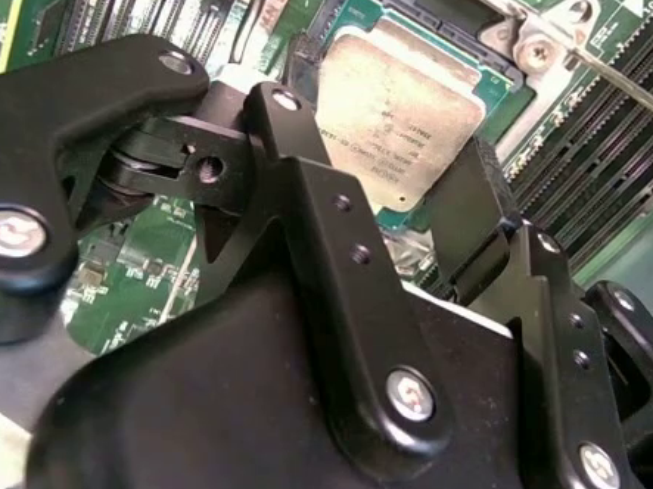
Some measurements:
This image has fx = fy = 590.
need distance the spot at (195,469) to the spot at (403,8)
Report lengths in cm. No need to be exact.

around 11cm

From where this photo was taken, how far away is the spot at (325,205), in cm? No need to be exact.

around 9cm

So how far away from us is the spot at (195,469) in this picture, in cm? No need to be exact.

around 6cm

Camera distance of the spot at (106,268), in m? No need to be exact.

around 0.19m

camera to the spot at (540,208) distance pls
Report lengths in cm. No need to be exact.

around 17cm

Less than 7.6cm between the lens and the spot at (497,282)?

no

